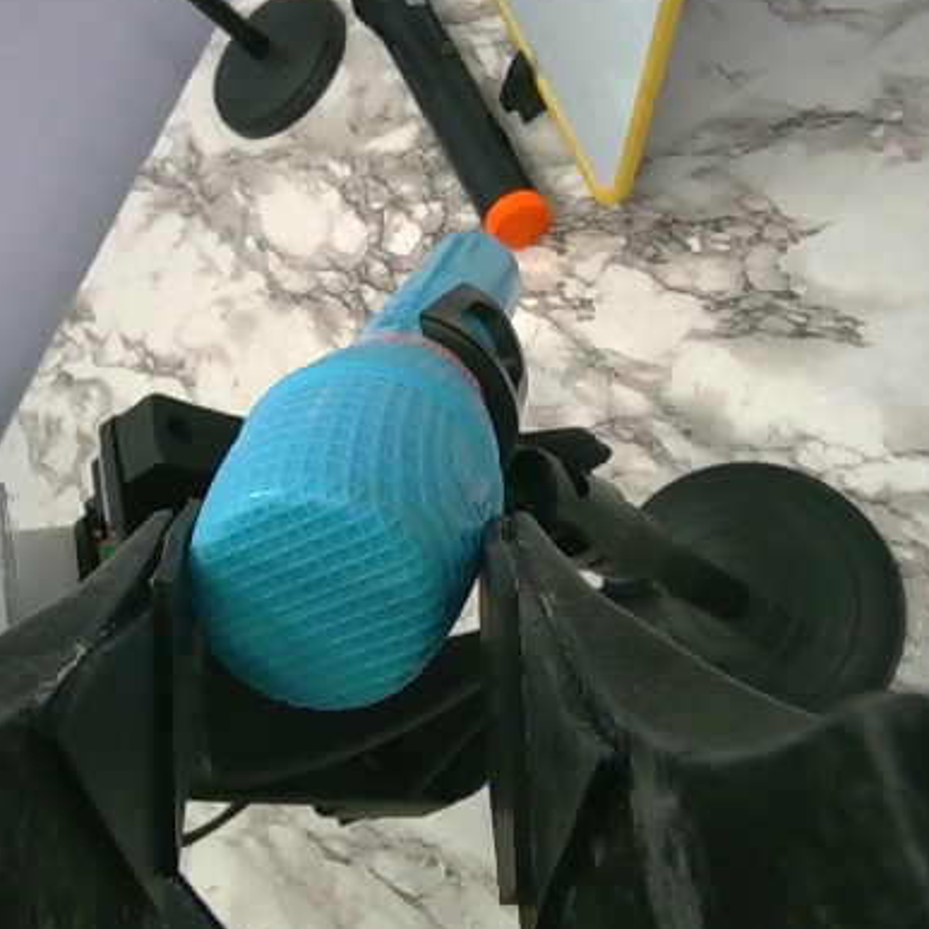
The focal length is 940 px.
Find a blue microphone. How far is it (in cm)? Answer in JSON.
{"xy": [354, 495], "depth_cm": 12.2}
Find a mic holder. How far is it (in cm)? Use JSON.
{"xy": [279, 58], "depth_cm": 64.0}
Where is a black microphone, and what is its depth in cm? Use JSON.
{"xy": [392, 3], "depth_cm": 54.9}
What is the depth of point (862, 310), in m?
0.38
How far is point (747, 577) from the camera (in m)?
0.35
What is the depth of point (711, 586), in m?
0.32
